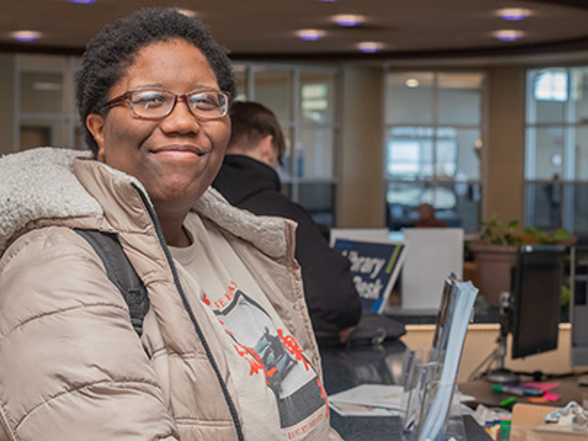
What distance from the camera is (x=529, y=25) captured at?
10.1 m

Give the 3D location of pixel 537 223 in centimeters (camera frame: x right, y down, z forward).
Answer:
(373, 4, 1570)

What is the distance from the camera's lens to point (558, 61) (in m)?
15.3

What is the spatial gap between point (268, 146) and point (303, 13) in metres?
6.26

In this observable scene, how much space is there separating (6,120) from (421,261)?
9680 mm

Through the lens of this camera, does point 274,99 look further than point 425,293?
Yes

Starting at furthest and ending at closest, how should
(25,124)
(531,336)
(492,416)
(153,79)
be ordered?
(25,124) > (531,336) > (492,416) > (153,79)

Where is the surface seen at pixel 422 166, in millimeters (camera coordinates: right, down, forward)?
(2023, -846, 16109)

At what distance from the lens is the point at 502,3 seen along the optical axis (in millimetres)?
8602

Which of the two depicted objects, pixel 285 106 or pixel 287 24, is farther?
pixel 285 106

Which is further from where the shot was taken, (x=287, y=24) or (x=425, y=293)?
(x=287, y=24)

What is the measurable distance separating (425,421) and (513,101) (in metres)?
14.2

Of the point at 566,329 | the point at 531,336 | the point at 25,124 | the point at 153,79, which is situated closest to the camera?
the point at 153,79

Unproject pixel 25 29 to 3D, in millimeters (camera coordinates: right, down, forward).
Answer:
(-2728, -1937, 10422)

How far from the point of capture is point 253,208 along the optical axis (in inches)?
123

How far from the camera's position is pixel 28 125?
44.0ft

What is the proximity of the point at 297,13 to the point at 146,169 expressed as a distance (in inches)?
321

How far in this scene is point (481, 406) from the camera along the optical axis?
279cm

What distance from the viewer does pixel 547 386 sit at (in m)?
3.49

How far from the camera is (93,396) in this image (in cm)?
106

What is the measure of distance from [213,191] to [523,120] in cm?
1438

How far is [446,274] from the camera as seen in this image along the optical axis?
4.50 metres

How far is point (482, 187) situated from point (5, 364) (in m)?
15.2
